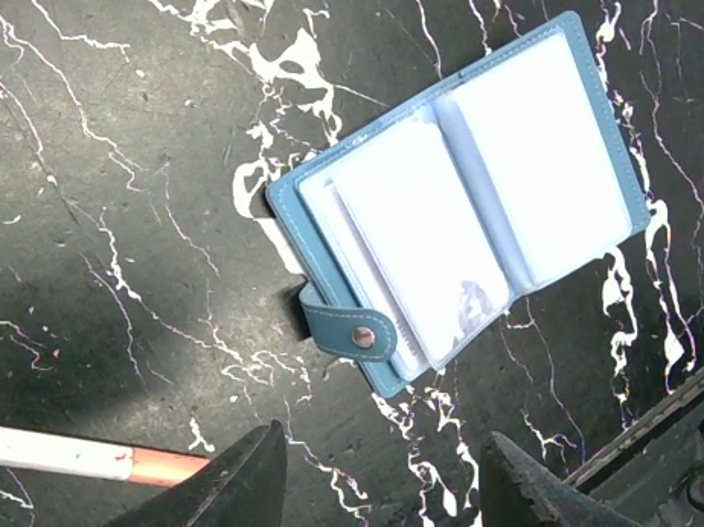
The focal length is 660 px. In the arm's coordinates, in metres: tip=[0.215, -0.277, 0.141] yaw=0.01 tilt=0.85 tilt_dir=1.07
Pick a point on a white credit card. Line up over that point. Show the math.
White credit card: pixel (396, 182)
Spot straight below the gripper: (225, 359)
Gap right in the image: about 0.068 m
Gap up in the image: about 0.069 m
Image right, in the arm's axes = (cos(yaw), sin(yaw)) = (cos(0.01), sin(0.01)) = (1.000, 0.010)
Image up, in the arm's axes = (-sin(yaw), cos(yaw)) = (-0.010, 1.000)
Move = gap right * image right + gap up * image up = 0.068 * (1.000, 0.010) + 0.069 * (-0.010, 1.000) = (0.067, 0.070) m
Goal = tip + move = (0.215, -0.277) + (0.067, 0.070) = (0.282, -0.207) m
Length of the move = sqrt(0.067^2 + 0.070^2) = 0.097 m
Lined up before moving (within 0.02 m)? 0.097 >= 0.02, so no
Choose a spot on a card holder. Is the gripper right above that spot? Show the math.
Card holder: pixel (477, 194)
Spot straight below the gripper: (225, 359)
Gap right in the image: about 0.107 m
Gap up in the image: about 0.066 m
Image right, in the arm's axes = (cos(yaw), sin(yaw)) = (cos(0.01), sin(0.01)) = (1.000, 0.010)
Image up, in the arm's axes = (-sin(yaw), cos(yaw)) = (-0.010, 1.000)
Move = gap right * image right + gap up * image up = 0.107 * (1.000, 0.010) + 0.066 * (-0.010, 1.000) = (0.106, 0.067) m
Goal = tip + move = (0.215, -0.277) + (0.106, 0.067) = (0.321, -0.210) m
Length of the move = sqrt(0.106^2 + 0.067^2) = 0.125 m
Lined up (within 0.02 m)? 0.125 >= 0.02, so no
